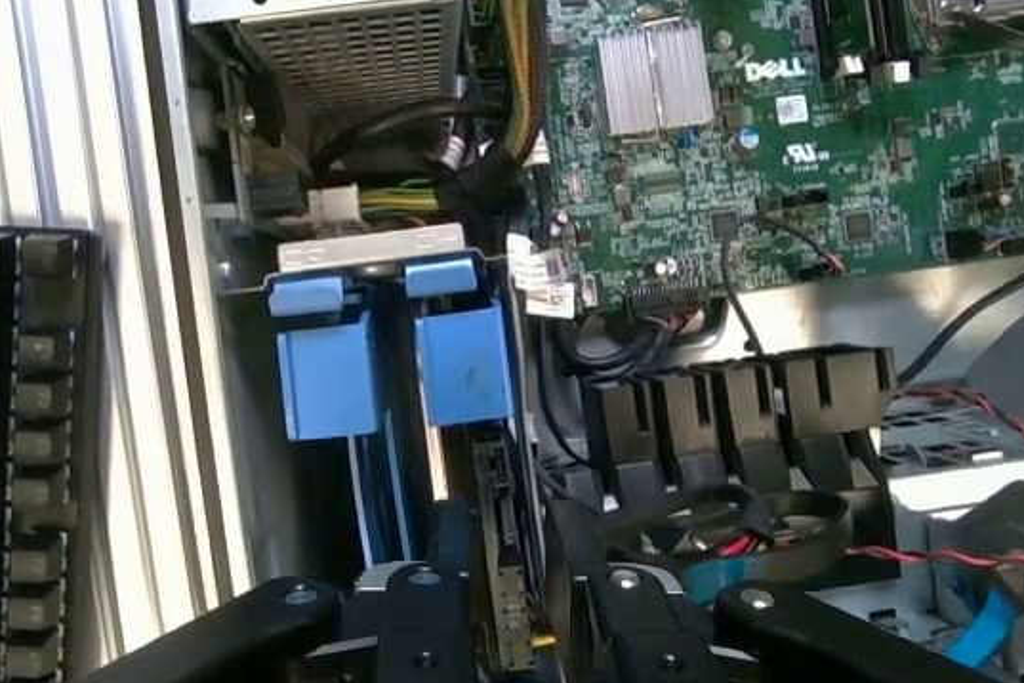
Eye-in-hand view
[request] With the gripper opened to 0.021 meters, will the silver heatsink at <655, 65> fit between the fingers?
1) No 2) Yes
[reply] 1
